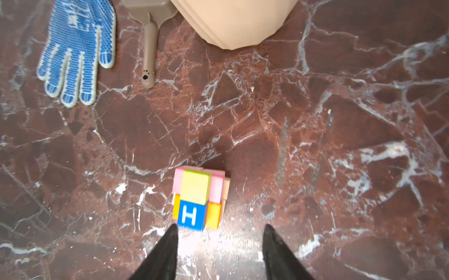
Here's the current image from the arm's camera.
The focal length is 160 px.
Operator: is the yellow cube seen at <195, 185> close enough for the fingertips if they can only reach 0.033 meters? Yes or no?
Robot: No
Operator: Keeping the gripper fixed, which way in the image must the blue cube seen at <192, 211> be moved to line up with it: left or right?
Robot: Right
Operator: Would the gripper's fingertips stop short of the blue cube seen at <192, 211> on a forward move of 0.2 meters? Yes or no?
Robot: No
